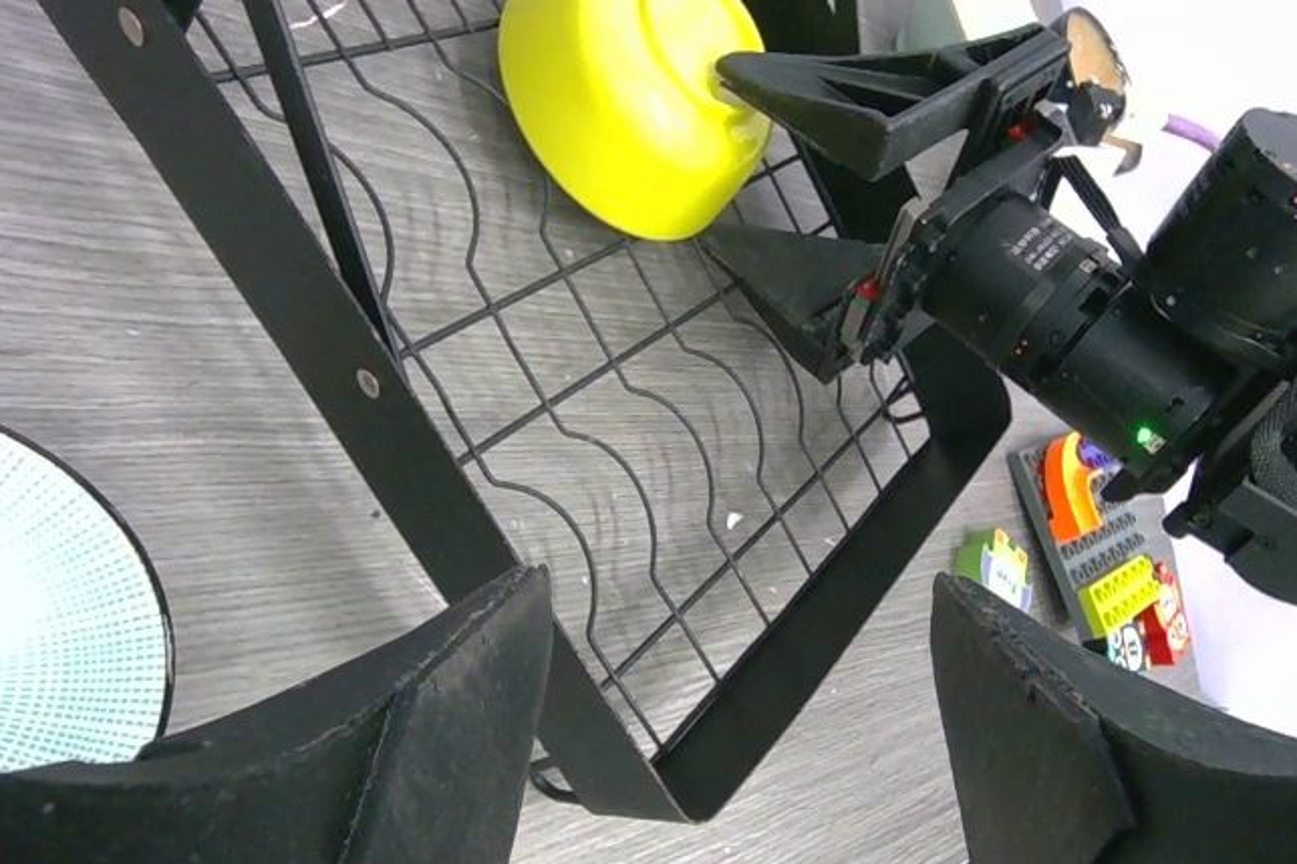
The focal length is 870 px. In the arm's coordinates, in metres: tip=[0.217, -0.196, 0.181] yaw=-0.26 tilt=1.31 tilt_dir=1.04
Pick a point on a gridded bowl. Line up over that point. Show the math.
Gridded bowl: at (33, 603)
Spot straight below the gripper: (351, 675)
Error right in the picture ≈ -0.083 m
Error up in the picture ≈ 0.004 m
Picture right, in the arm's axes = (cos(yaw), sin(yaw)) = (cos(-0.26), sin(-0.26)) = (0.966, -0.257)
Picture up, in the arm's axes = (-sin(yaw), cos(yaw)) = (0.257, 0.966)
Move = error right · picture right + error up · picture up = -0.083 · (0.966, -0.257) + 0.004 · (0.257, 0.966) = (-0.079, 0.025) m
Target = tip + move = (0.217, -0.196) + (-0.079, 0.025) = (0.138, -0.171) m
Distance to move = √((-0.079)² + 0.025²) = 0.083 m
Lined up before moving (within 0.02 m)? 0.083 ≥ 0.02, so no
